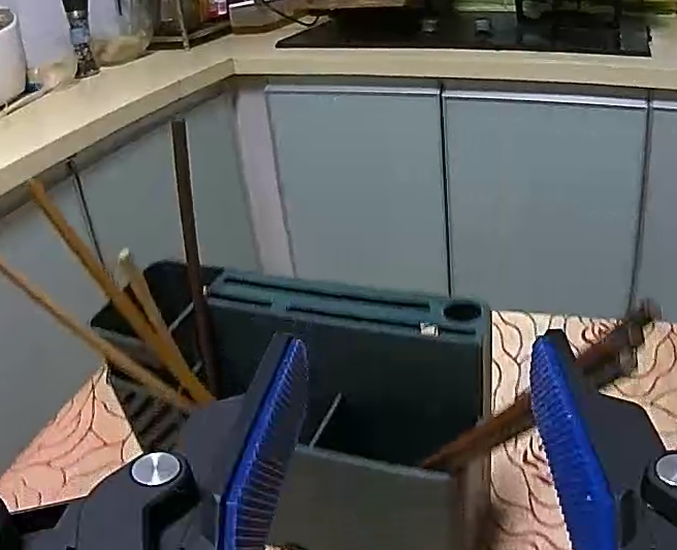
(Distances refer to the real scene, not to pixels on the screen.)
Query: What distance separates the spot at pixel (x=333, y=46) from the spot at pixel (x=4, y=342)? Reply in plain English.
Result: Around 81.0 centimetres, point to point.
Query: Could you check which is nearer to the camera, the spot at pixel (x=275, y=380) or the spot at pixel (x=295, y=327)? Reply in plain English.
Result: Pretty sure it's the spot at pixel (x=275, y=380).
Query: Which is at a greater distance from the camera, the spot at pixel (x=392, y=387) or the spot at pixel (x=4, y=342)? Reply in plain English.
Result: The spot at pixel (x=4, y=342) is the farther one.
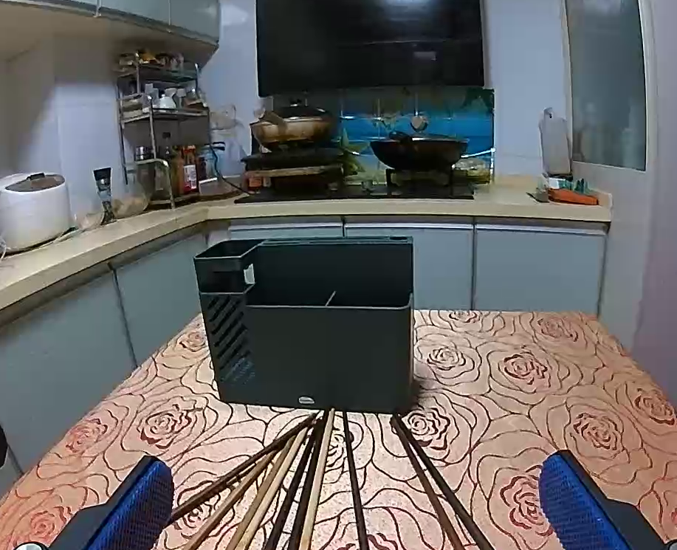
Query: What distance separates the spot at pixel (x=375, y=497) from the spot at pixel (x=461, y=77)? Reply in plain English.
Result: Around 152.3 centimetres, point to point.
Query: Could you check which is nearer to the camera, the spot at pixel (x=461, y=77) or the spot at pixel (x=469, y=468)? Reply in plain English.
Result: Pretty sure it's the spot at pixel (x=469, y=468).
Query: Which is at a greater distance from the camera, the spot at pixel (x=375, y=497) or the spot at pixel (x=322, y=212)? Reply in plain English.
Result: The spot at pixel (x=322, y=212) is the farther one.
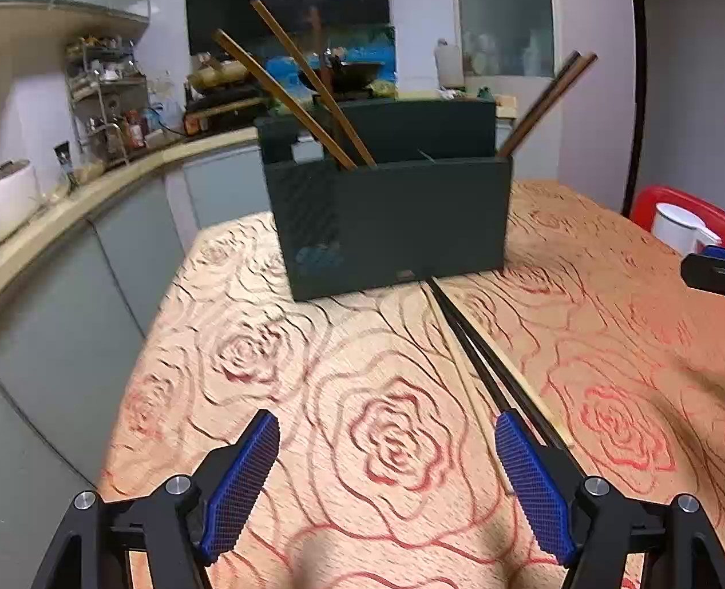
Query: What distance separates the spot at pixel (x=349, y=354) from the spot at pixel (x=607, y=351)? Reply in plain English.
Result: Around 20.1 centimetres, point to point.
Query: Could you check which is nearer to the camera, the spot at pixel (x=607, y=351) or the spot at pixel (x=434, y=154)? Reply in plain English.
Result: Pretty sure it's the spot at pixel (x=607, y=351).
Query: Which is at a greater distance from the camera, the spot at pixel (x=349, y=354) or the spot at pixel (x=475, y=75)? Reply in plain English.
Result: The spot at pixel (x=475, y=75) is the farther one.
